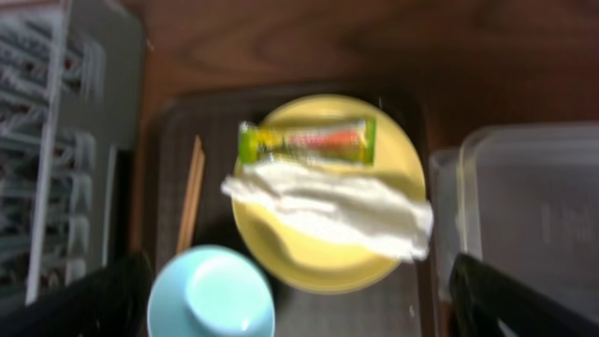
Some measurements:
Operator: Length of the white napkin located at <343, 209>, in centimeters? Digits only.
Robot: 19.0
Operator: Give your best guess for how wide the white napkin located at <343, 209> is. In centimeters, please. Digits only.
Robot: 6.4
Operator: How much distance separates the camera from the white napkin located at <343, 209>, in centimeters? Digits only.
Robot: 28.7
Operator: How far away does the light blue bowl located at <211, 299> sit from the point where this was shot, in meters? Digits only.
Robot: 0.313
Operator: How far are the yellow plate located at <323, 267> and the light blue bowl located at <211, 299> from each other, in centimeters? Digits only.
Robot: 12.2
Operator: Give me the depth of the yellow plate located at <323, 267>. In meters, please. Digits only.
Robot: 0.300
